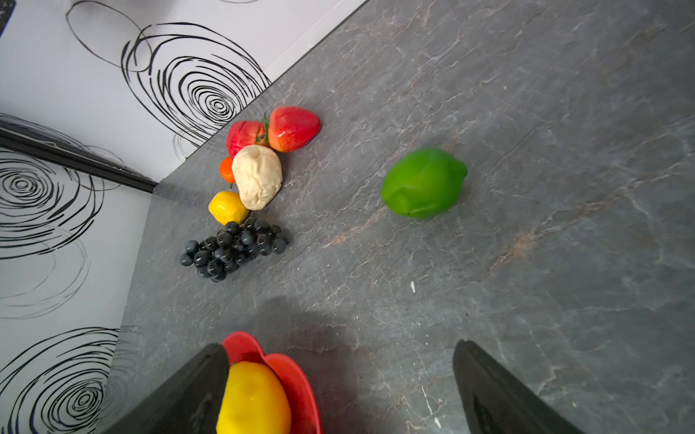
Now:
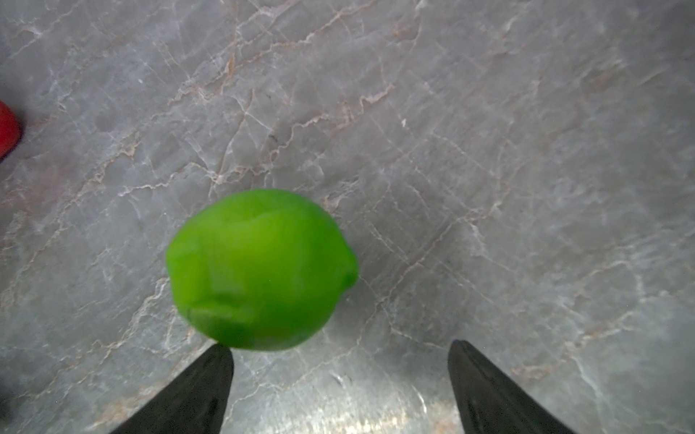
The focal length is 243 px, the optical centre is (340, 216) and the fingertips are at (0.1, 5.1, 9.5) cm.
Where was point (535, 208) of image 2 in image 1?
[594, 114]
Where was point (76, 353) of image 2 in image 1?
[325, 213]
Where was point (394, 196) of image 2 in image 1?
[497, 123]
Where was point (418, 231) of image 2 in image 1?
[511, 137]
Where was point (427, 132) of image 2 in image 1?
[520, 89]
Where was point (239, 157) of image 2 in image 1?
[413, 120]
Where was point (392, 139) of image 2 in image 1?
[498, 96]
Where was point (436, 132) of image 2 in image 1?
[525, 88]
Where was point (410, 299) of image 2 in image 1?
[504, 173]
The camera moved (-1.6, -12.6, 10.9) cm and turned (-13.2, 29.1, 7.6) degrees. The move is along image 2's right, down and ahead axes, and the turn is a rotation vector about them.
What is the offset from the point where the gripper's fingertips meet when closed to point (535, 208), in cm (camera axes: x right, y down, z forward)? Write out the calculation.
In image 1: (594, 114)
Lens distortion: small
Corrected for the turn = (594, 114) rotated by (13.2, -29.1, -7.6) degrees = (415, 62)
Shift in y = 62 - 208 = -146 px
Pixels from centre = 62 - 216 = -154 px
Depth = (focal length * move down - pixels from centre * move ahead) / shift = (243 * (-12.6) - (-154) * 10.9) / (-146) = (-3061.8 - (-1678.6)) / (-146) = -1383.2 / (-146) = 9.5 cm
Right of the camera = (x - centre x) * depth / focal length = (535 - 340) * 9.5 / 243 = 7.6 cm
Down from the camera = (y - centre y) * depth / focal length = (208 - 216) * 9.5 / 243 = -0.3 cm
From the fingertips = (right, down, depth) - fingertips = (7.6, -0.3, 9.5) - (0.1, 5.1, 9.5) = (7.5, -5.4, 0.0) cm
Between the fingers? no
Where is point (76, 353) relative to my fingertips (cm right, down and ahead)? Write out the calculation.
In image 1: (325, 213)
Lens distortion: small
Corrected for the turn = (325, 213) rotated by (13.2, -29.1, -7.6) degrees = (176, 161)
Shift in y = 161 - 353 = -192 px
Pixels from centre = 161 - 216 = -55 px
Depth = (focal length * move down - pixels from centre * move ahead) / shift = (243 * (-12.6) - (-55) * 10.9) / (-192) = (-3061.8 - (-599.5)) / (-192) = -2462.3 / (-192) = 12.8 cm
Right of the camera: about -14.0 cm
Down from the camera: about 6.8 cm
From the fingertips = (right, down, depth) - fingertips = (-14.0, 6.8, 12.8) - (0.1, 5.1, 9.5) = (-14.1, 1.7, 3.3) cm
Between the fingers? no
